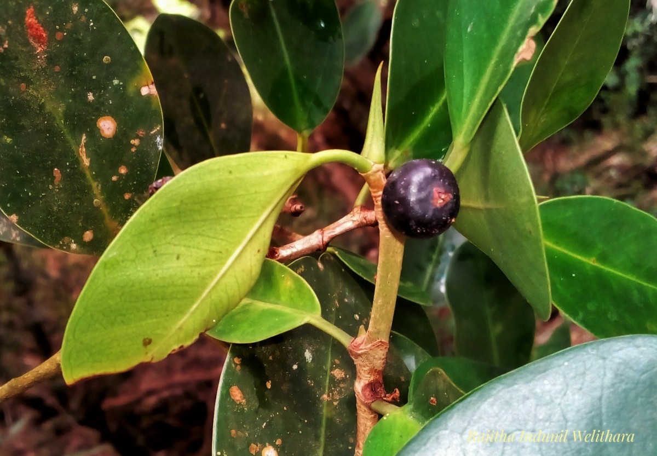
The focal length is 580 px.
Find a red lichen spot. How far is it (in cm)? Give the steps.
Pixel: (35, 31)
Endpoints: (27, 8), (42, 51)
Size in the image = √((42 - 27)² + (51 - 8)²) = 46 px
Physical size ≈ 1.0 cm
Distance from the camera = focal length · physical size / size in the image = 580 · 1.0 / 46 = 12.6 cm
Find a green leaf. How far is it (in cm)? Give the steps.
Pixel: (180, 262)
Endpoints: (65, 378), (290, 151)
Size in the image = √((290 - 65)² + (378 - 151)²) = 320 px
Physical size ≈ 5.7 cm
Distance from the camera = focal length · physical size / size in the image = 580 · 5.7 / 320 = 10.3 cm
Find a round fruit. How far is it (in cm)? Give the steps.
Pixel: (421, 198)
Endpoints: (398, 230), (444, 165)
Size in the image = √((444 - 398)² + (230 - 165)²) = 80 px
Physical size ≈ 1.6 cm
Distance from the camera = focal length · physical size / size in the image = 580 · 1.6 / 80 = 11.6 cm
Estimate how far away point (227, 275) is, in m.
0.107
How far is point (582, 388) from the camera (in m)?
0.110
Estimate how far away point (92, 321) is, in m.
0.099
